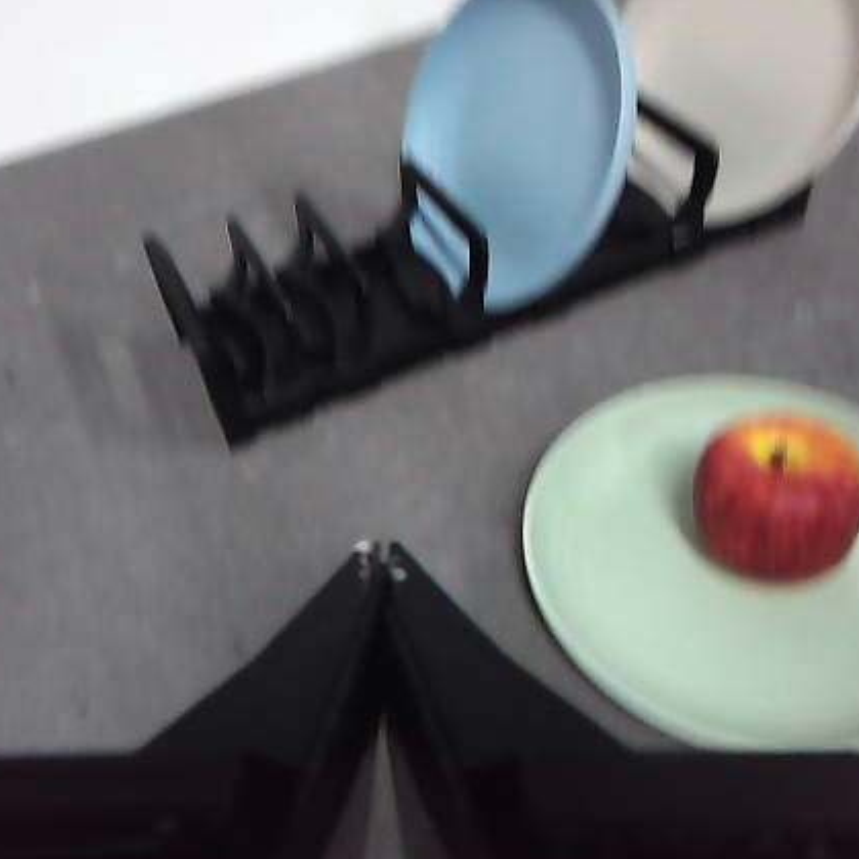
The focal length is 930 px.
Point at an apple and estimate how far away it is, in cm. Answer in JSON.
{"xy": [782, 478], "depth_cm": 40.0}
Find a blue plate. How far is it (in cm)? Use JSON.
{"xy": [521, 107], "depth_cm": 56.1}
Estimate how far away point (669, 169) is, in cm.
62.1
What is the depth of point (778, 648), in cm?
40.5
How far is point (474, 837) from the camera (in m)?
0.070
